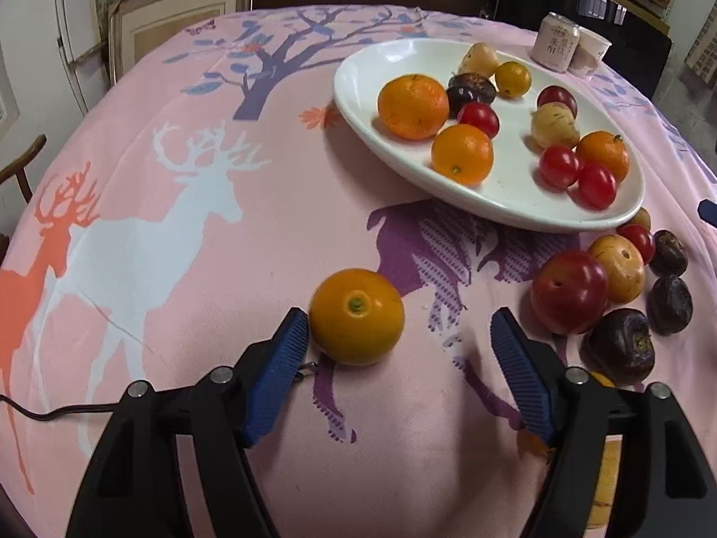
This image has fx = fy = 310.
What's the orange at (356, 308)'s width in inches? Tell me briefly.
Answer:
Around 1.4 in across.
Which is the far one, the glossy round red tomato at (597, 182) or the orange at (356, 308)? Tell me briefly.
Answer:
I think the glossy round red tomato.
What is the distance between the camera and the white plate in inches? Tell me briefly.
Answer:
Roughly 5.4 in from the viewpoint.
